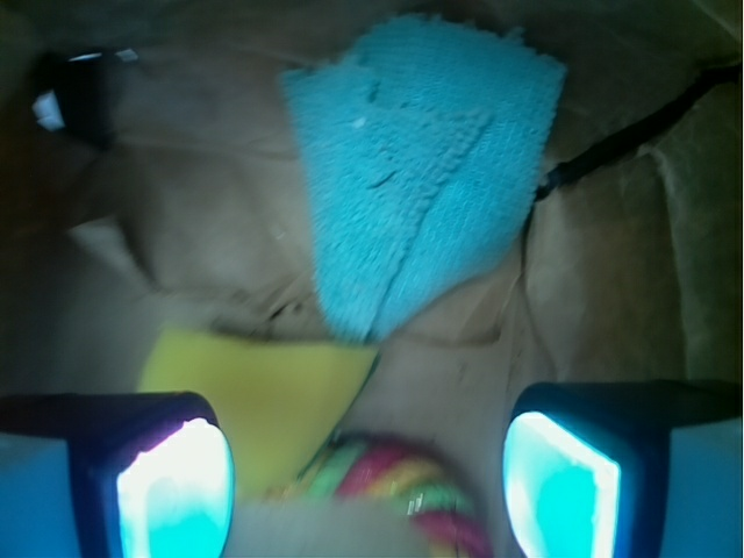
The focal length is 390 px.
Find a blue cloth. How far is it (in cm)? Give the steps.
Location: (422, 133)
Edge pixels: (308, 191), (541, 152)
Span in pixels = √((541 − 308)² + (191 − 152)²) = 236 px
Actual span ≈ 5.5 cm
Distance = focal length × actual span / span in pixels = 390 × 5.5 / 236 = 9.1 cm
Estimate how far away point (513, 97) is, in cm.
8.0
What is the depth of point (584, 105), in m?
0.09
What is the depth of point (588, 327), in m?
0.11
